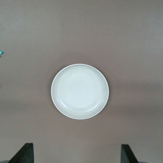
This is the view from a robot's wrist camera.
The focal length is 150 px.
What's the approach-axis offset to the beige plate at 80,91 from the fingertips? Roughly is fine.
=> Around 37 centimetres.
